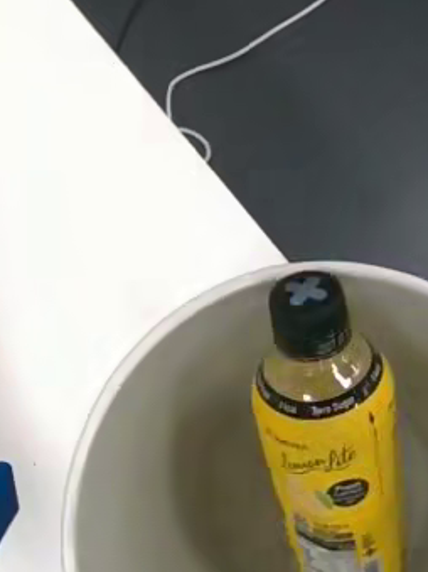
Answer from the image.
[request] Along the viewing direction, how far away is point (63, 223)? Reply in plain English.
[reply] In camera coordinates, point (63, 223) has a depth of 55.5 cm.
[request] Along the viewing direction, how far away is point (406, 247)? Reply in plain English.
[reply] In camera coordinates, point (406, 247) has a depth of 126.3 cm.
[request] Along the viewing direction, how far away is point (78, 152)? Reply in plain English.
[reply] In camera coordinates, point (78, 152) has a depth of 57.0 cm.
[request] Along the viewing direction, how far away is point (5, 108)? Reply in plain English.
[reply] In camera coordinates, point (5, 108) has a depth of 59.2 cm.
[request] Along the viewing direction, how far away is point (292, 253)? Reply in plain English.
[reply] In camera coordinates, point (292, 253) has a depth of 129.6 cm.
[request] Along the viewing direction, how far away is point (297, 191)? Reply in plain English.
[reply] In camera coordinates, point (297, 191) has a depth of 132.7 cm.
